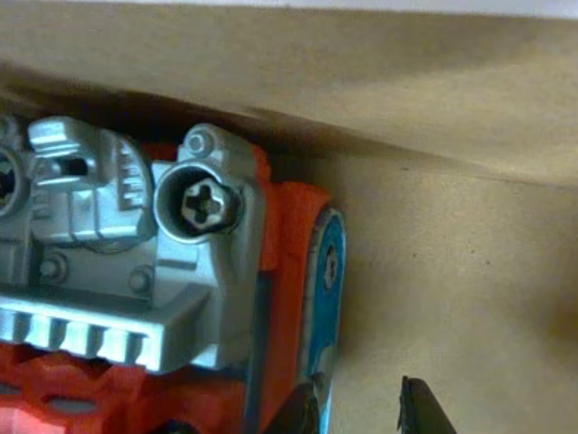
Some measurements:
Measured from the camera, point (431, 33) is 1.6 in away.
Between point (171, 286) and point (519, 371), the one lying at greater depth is point (519, 371).
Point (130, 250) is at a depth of 3.6 in.
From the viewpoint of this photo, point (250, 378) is 3.9 in away.
